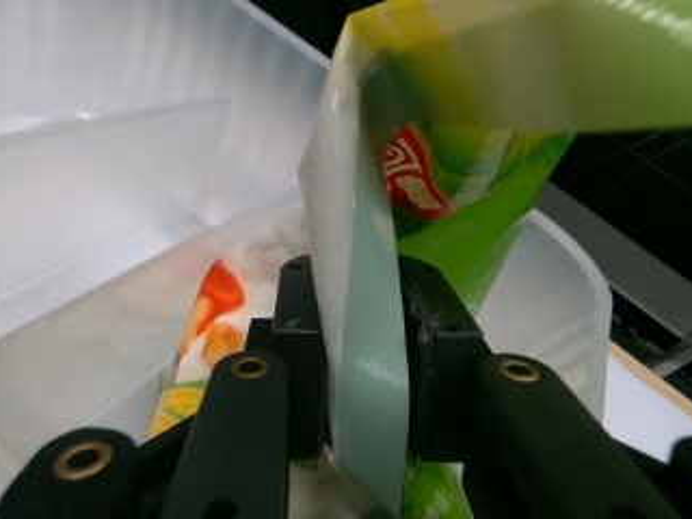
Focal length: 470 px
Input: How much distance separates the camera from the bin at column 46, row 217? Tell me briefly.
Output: Looks like 14.1 centimeters.
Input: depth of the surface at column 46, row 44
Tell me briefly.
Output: About 18.9 centimeters.
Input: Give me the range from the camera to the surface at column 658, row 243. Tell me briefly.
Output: Maybe 145.4 centimeters.
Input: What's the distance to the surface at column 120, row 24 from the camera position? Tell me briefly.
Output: It's 19.9 centimeters away.
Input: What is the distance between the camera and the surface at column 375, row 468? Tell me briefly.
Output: About 7.2 centimeters.
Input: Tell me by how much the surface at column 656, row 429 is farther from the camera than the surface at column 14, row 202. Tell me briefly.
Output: Just about 15.0 centimeters.
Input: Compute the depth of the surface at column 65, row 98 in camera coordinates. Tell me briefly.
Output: Somewhere near 20.9 centimeters.
